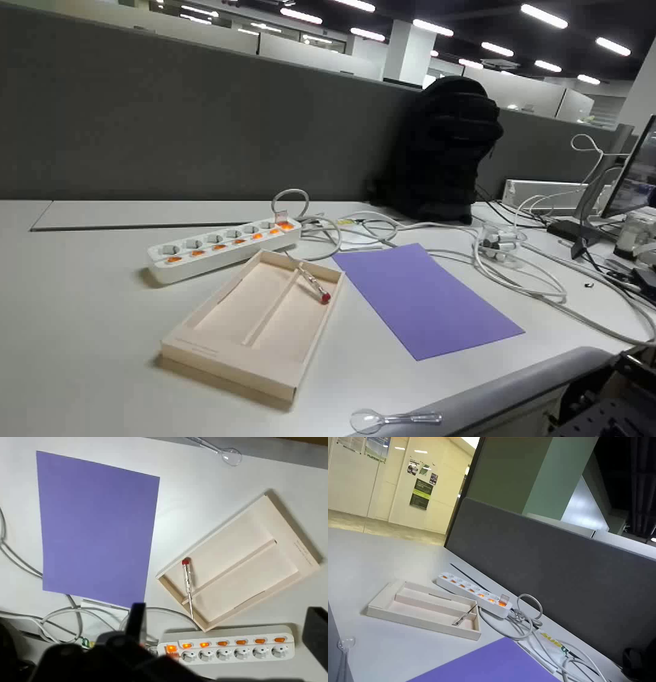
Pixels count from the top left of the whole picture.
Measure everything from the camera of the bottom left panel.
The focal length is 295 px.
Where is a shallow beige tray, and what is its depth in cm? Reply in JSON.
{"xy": [286, 537], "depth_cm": 55.7}
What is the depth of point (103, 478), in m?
0.595
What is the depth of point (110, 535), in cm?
65.4
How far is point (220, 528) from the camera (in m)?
0.592
